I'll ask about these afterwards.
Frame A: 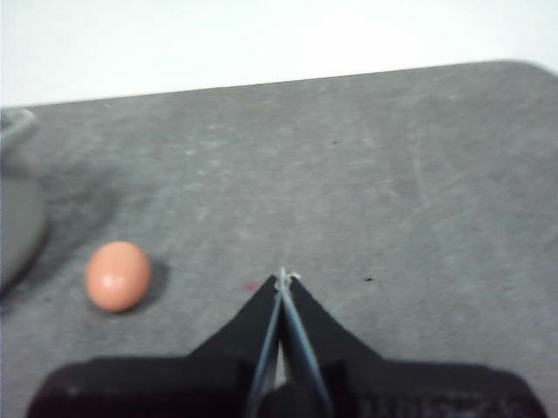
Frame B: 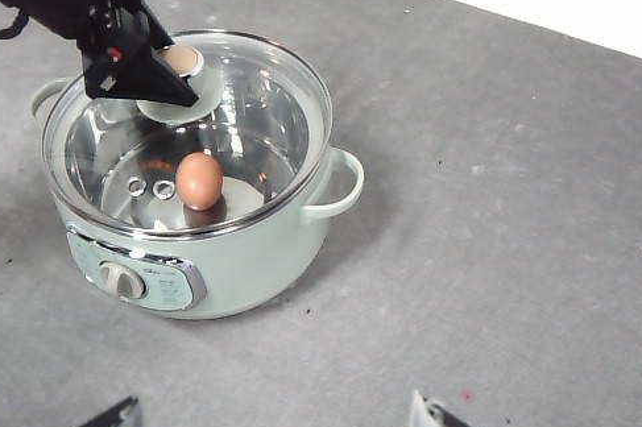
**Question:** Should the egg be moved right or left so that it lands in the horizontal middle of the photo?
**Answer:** Right.

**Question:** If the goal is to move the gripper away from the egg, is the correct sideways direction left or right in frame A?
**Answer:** Right.

